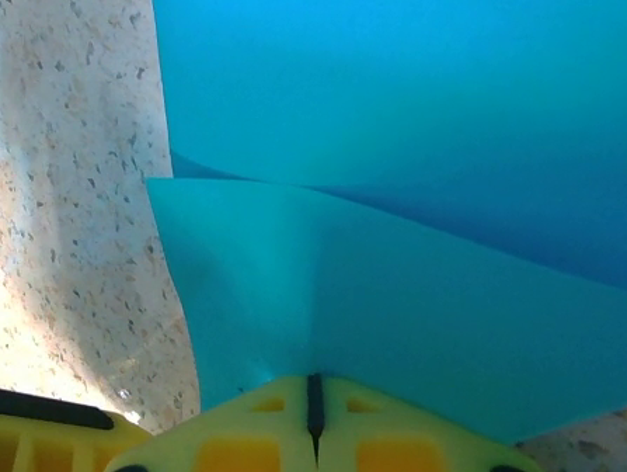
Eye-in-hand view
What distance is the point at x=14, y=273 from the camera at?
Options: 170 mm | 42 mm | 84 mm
170 mm
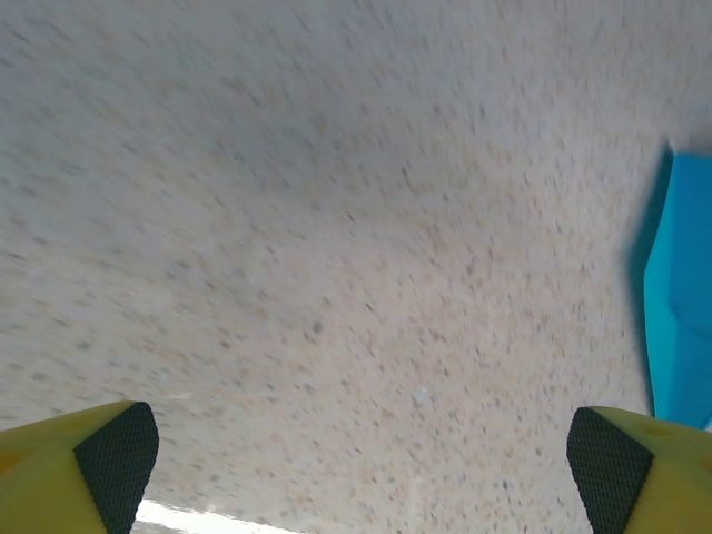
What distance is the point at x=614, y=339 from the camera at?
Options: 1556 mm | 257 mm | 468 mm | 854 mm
257 mm
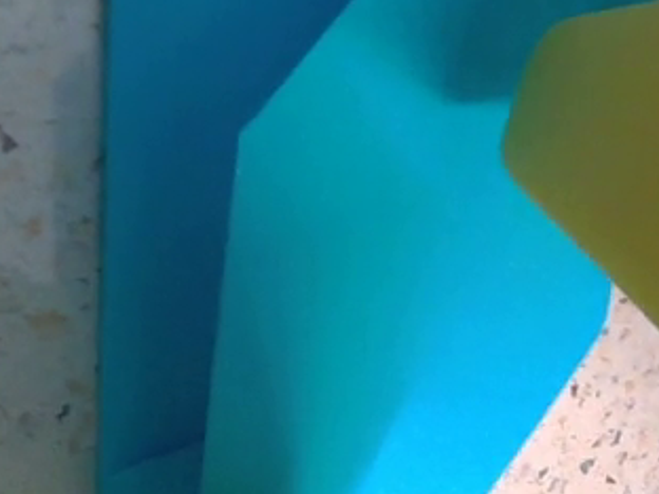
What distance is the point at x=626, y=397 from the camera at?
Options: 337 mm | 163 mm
163 mm
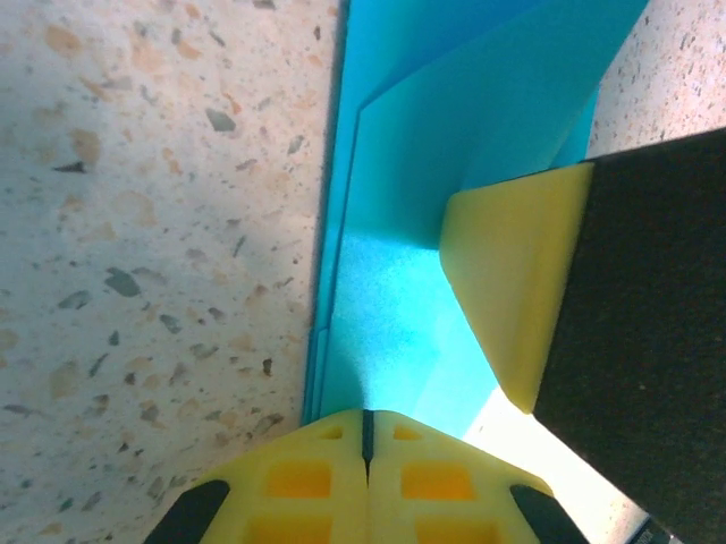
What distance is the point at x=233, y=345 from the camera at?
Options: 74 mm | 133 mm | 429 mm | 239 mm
74 mm
